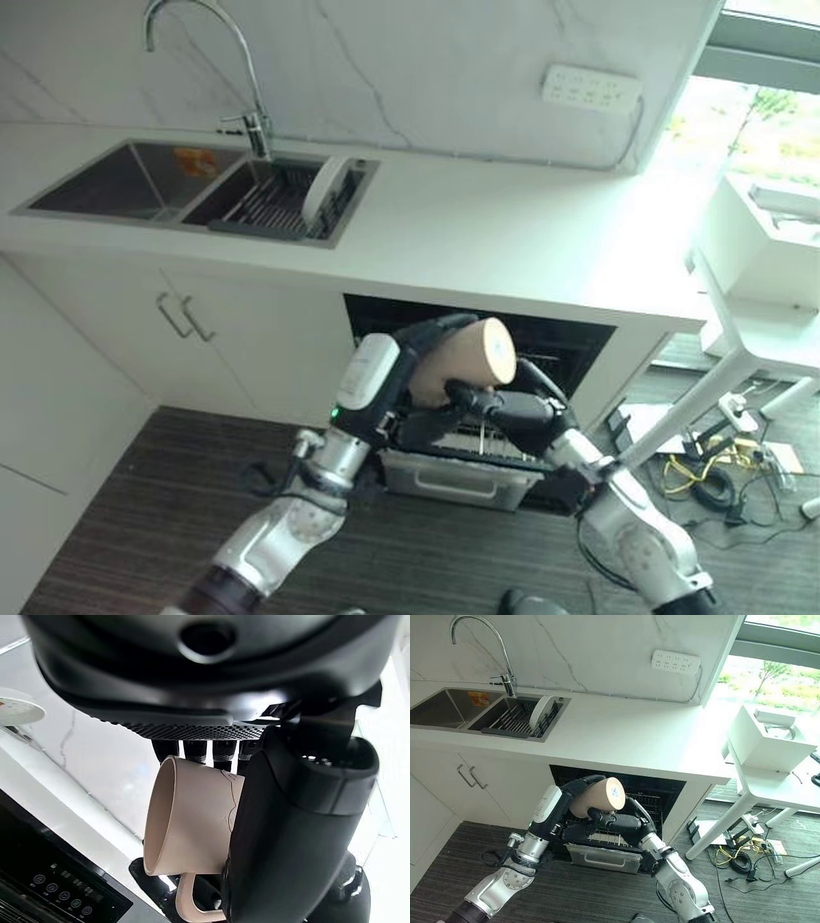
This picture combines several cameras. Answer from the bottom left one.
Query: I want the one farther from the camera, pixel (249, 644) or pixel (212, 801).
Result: Pixel (212, 801) lies farther out.
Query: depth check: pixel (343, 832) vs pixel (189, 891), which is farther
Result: Farther: pixel (189, 891)
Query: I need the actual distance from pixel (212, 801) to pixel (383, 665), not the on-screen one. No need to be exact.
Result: Around 3 inches.
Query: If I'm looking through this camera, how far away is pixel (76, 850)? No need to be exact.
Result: About 14 inches.
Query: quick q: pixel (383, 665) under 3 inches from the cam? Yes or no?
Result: Yes.
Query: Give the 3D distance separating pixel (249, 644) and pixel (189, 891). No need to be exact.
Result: I'd say 5 inches.
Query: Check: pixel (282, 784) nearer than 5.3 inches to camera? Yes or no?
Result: Yes.
